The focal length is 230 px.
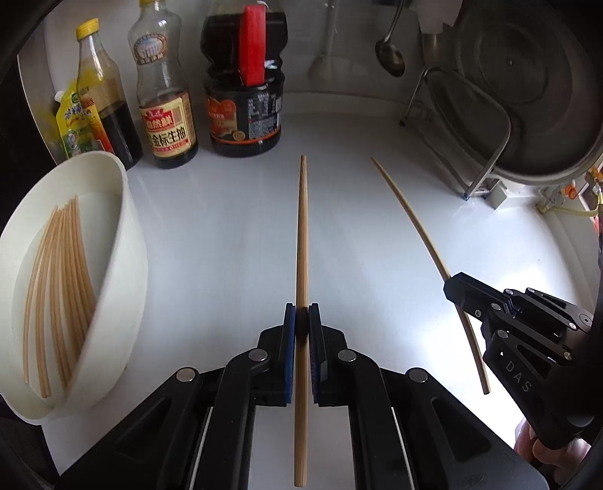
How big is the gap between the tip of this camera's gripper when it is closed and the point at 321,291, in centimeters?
7.6

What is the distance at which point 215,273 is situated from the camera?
7.90 inches

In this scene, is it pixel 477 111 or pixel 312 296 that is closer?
pixel 312 296

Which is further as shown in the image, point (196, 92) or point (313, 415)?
point (196, 92)

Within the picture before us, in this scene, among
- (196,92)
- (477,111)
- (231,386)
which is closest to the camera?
(231,386)

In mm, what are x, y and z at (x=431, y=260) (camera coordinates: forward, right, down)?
(236, 149, 10)

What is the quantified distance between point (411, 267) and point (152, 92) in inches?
13.72

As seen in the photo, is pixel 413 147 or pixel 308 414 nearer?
pixel 308 414

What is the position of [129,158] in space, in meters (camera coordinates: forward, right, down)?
(0.252, -0.258, -0.139)

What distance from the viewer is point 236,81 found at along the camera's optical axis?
7.64 inches

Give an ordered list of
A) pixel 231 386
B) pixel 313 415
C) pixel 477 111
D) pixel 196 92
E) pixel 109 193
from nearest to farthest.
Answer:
pixel 231 386, pixel 313 415, pixel 109 193, pixel 477 111, pixel 196 92

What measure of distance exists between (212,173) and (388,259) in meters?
0.233

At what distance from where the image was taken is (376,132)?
0.364 m

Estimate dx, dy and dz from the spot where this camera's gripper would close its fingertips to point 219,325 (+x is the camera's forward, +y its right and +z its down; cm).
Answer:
(4.7, -6.9, 2.7)

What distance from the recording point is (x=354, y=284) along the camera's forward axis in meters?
0.211

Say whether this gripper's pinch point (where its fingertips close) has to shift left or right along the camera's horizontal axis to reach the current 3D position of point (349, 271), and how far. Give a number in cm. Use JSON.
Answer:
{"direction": "right", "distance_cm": 4.5}

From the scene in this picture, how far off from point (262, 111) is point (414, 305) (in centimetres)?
27.1

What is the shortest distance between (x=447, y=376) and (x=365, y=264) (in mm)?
146

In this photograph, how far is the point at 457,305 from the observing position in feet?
0.468

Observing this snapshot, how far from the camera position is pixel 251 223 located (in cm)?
23.3

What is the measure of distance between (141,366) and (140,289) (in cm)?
6.9

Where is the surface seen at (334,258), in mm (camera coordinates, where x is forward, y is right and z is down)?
(222, 32, 7)

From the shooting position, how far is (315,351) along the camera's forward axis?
3.21 inches

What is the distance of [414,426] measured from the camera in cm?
4.9

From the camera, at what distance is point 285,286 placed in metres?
0.203

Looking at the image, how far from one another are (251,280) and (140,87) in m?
0.256

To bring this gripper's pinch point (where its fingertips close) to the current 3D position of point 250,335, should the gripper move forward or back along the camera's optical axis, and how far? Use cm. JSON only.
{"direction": "forward", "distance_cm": 4.7}
